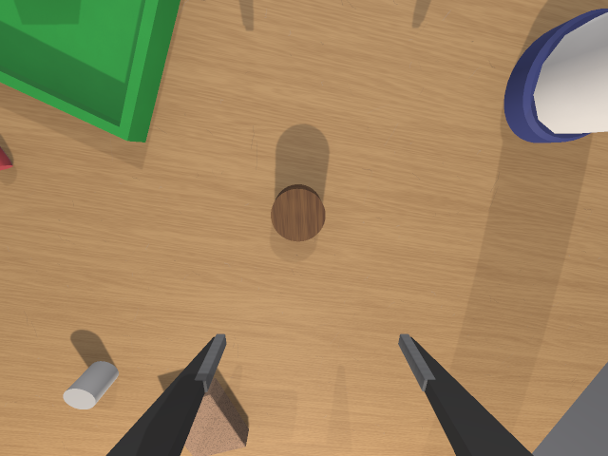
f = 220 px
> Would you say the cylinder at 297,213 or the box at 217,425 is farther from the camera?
the box
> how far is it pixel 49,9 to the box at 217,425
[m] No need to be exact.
~0.45 m
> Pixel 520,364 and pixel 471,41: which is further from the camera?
pixel 520,364
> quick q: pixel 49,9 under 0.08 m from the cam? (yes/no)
no
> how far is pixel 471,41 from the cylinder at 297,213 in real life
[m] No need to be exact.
~0.20 m
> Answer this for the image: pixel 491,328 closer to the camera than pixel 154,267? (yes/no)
no
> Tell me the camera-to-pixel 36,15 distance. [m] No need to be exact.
~0.16 m
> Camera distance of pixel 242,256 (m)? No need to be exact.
~0.23 m
